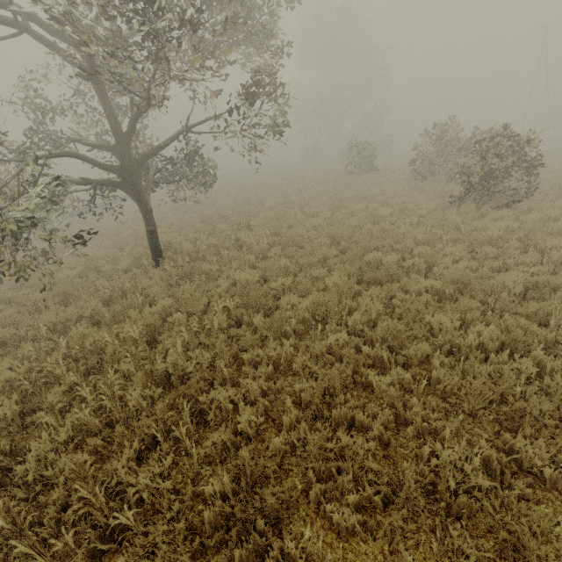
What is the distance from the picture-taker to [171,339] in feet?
18.7

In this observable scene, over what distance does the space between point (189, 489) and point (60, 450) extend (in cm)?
206

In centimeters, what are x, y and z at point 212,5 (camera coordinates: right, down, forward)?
(-154, -617, 630)

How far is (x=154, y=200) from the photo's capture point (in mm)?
27797

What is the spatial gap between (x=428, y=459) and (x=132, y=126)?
11.1 m

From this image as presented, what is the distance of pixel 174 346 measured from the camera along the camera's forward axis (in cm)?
534

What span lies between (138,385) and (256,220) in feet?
34.2

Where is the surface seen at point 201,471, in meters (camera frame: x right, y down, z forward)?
(-1.05, 2.52, 3.71)

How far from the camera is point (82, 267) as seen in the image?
11.7 metres

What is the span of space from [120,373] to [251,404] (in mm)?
2643

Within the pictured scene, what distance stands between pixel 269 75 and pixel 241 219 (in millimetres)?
7151

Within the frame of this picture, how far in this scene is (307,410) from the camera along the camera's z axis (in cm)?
393

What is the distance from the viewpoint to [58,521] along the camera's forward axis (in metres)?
3.37

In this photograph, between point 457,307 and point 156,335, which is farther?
point 156,335

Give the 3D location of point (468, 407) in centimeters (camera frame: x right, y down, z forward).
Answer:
(262, 177, 393)

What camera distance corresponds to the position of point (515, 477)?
3.22m

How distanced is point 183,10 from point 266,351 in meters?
6.96

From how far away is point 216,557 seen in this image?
9.70 ft

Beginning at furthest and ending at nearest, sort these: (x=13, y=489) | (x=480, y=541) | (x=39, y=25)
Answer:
(x=39, y=25) → (x=13, y=489) → (x=480, y=541)

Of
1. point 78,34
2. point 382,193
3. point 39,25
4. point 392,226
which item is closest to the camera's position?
point 78,34

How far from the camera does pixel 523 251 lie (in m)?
8.00

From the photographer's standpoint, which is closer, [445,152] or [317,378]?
[317,378]
